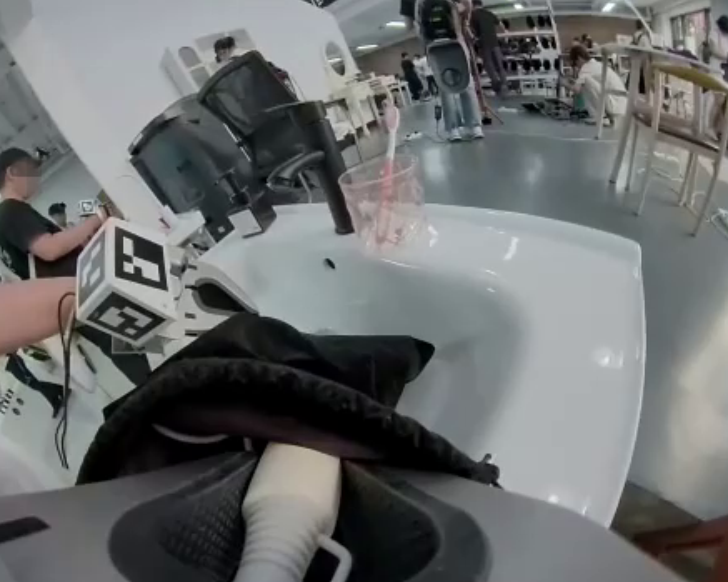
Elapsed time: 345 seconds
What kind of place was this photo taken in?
A large indoor workspace
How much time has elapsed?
345 seconds
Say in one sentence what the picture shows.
The picture shows a wide-angle view of a white sink with a toothbrush in a cup, a black cloth item in front, and people working in the room behind.
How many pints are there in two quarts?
There are four pints in two quarts.
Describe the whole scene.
A white sink with a dark faucet fills the middle of the view, with a clear pinkish cup holding a pink toothbrush on its rim. A black cloth item lies in front of the basin, and a cube with black and white square markers is on the left near someone's arm. Behind the sink, several people are standing or working in a big room with a grey floor, tables and shelves.
how much behind the point near (295, 481) is the spot at pixel (302, 230)
Roughly 0.362 metres.
